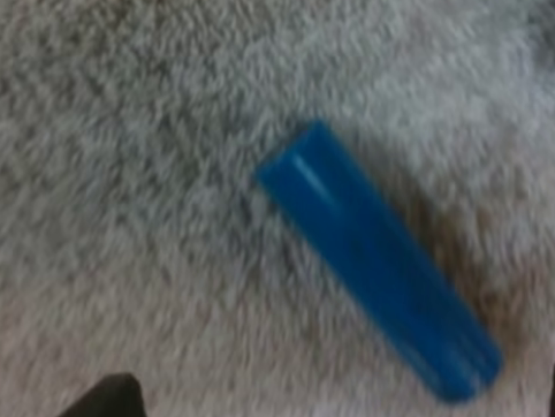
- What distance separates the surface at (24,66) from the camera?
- 0.147 m
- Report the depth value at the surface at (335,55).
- 0.139 m
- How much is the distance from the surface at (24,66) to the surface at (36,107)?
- 0.009 m
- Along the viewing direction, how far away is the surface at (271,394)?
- 0.166 m
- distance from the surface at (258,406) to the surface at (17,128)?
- 0.082 m
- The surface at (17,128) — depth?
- 0.151 m
